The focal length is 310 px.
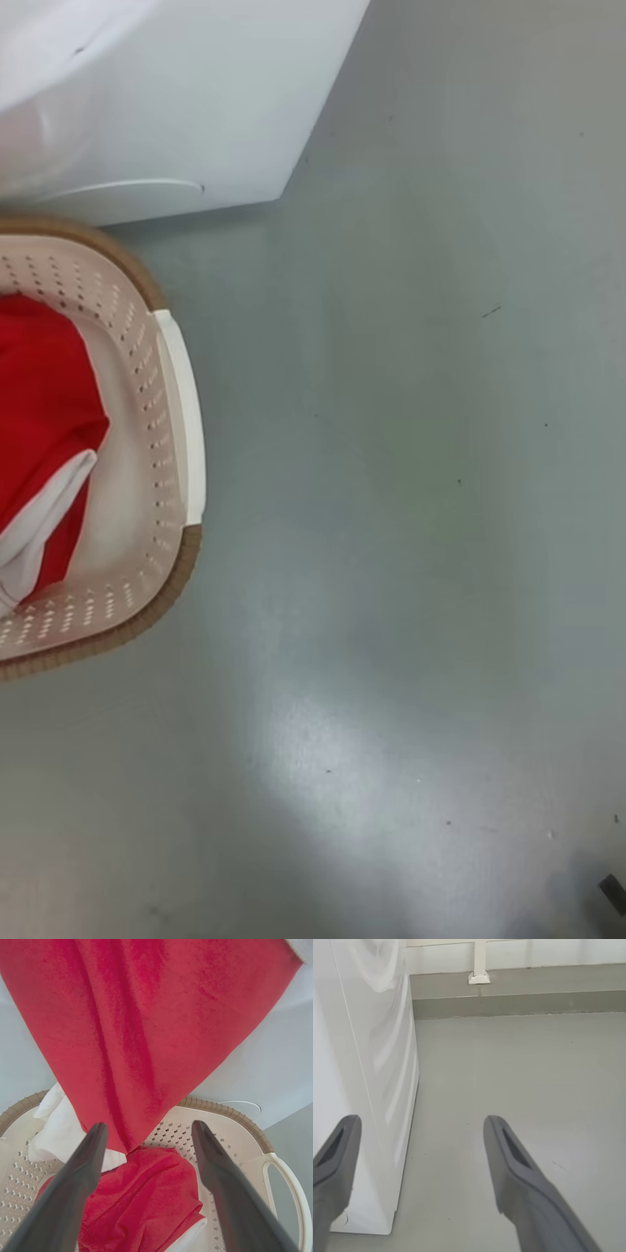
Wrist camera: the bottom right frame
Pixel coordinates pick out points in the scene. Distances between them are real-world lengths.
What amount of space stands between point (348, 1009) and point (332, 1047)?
0.197 ft

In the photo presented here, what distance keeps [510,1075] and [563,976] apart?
1.759 feet

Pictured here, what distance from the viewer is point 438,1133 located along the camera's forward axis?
0.662m

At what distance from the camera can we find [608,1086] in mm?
798

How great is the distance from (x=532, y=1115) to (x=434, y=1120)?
0.213 m

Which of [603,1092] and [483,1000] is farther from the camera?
[483,1000]

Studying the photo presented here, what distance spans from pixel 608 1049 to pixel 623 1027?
15.7cm

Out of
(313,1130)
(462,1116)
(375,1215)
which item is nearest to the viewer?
(313,1130)

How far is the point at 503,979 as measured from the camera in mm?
1163

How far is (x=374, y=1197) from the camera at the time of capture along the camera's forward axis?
0.407 meters

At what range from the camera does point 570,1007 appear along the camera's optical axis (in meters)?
1.089

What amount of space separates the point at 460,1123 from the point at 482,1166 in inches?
4.80

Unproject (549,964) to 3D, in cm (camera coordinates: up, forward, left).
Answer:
(49.5, 123.9, -29.1)

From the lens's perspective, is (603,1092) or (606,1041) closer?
(603,1092)

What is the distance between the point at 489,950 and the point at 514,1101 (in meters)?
0.702

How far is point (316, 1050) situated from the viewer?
25.7 centimetres

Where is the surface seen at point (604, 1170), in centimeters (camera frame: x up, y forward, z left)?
(-13.4, 60.4, -23.6)

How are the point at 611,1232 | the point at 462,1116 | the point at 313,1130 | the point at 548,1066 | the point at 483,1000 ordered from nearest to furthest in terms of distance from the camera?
1. the point at 313,1130
2. the point at 611,1232
3. the point at 462,1116
4. the point at 548,1066
5. the point at 483,1000

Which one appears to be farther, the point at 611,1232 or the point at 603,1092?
the point at 603,1092

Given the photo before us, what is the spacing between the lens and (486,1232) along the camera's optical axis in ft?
1.631

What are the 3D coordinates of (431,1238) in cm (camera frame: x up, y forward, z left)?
(-22.6, 48.3, 6.1)

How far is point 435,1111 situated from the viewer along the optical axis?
717 millimetres

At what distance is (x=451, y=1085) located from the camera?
79.7 centimetres
